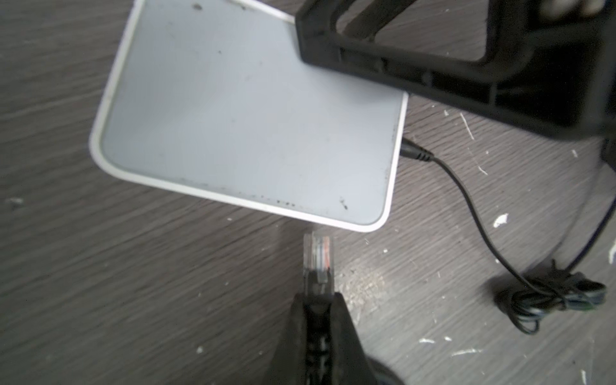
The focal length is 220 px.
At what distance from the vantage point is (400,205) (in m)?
0.114

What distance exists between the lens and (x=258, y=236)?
97 millimetres

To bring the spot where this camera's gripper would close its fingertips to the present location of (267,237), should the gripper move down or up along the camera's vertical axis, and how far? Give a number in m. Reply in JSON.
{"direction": "up", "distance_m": 0.028}

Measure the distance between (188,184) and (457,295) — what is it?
0.478ft

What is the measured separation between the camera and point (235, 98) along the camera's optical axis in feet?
0.312

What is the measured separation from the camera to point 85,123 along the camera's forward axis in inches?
3.28

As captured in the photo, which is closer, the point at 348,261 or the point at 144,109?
the point at 144,109

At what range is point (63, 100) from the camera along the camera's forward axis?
82mm

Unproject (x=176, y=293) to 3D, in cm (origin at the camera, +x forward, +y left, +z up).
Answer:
(8.7, 5.6, -4.1)

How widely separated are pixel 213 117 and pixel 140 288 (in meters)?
0.070

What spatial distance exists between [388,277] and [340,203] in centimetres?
4.5

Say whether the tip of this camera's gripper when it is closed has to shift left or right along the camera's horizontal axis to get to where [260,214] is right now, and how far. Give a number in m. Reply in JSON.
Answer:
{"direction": "left", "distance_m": 0.024}

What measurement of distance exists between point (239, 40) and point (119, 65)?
0.153 ft

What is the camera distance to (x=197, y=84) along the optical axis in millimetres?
92

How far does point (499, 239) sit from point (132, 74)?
0.659ft

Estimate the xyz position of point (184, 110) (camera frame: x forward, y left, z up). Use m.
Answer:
(0.089, 0.054, 0.029)

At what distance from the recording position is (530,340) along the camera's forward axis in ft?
0.429

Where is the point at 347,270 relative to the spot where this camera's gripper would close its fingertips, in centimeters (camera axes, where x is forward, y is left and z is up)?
(1.1, -1.6, 1.1)

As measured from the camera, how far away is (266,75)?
0.098 m

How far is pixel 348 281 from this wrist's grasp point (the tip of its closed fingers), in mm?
21

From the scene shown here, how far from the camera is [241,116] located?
95mm

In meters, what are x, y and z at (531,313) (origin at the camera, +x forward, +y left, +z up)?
(0.123, -0.123, -0.070)

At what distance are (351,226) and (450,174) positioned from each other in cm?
6.8
